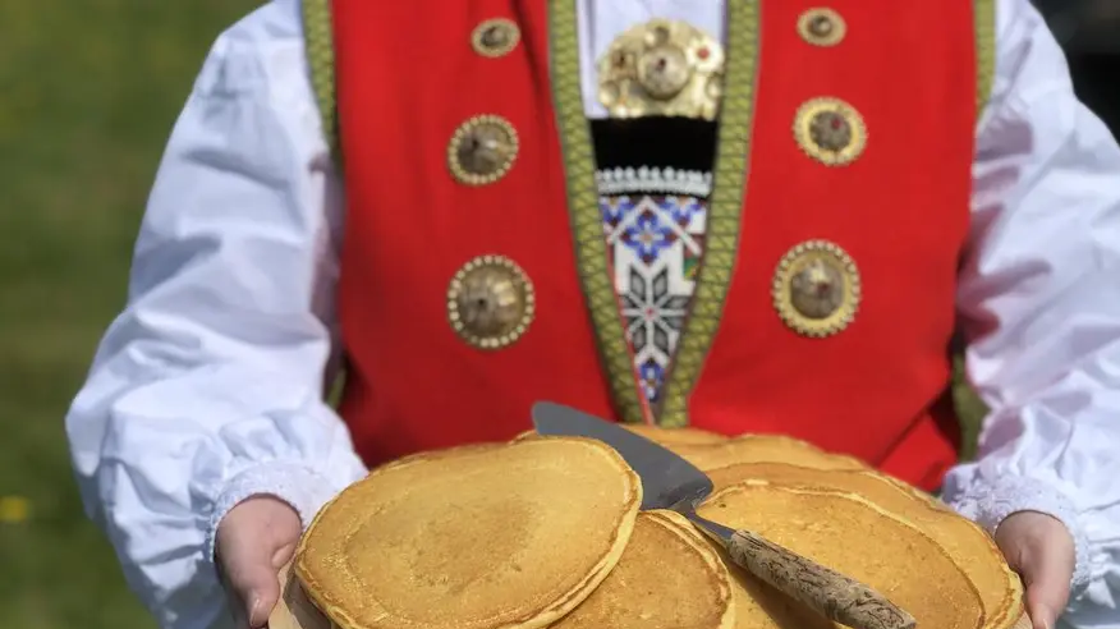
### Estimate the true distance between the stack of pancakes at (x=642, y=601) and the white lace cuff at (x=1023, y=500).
25.3 cm

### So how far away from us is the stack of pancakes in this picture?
110.6 cm

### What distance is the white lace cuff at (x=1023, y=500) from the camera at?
124.7 cm

